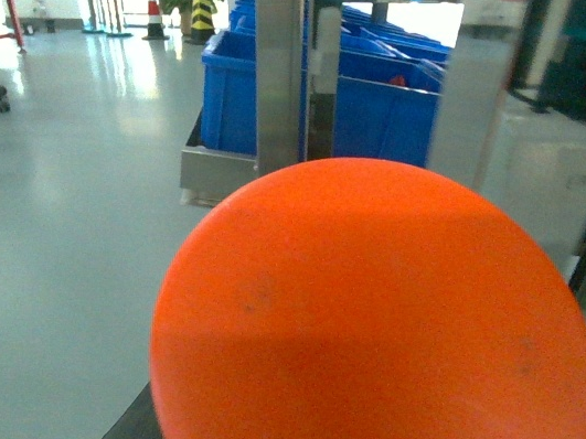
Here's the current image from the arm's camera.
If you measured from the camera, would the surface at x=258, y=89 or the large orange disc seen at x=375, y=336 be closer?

The large orange disc seen at x=375, y=336.

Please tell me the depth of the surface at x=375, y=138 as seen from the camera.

0.818 metres.

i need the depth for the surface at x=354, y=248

0.072 metres.

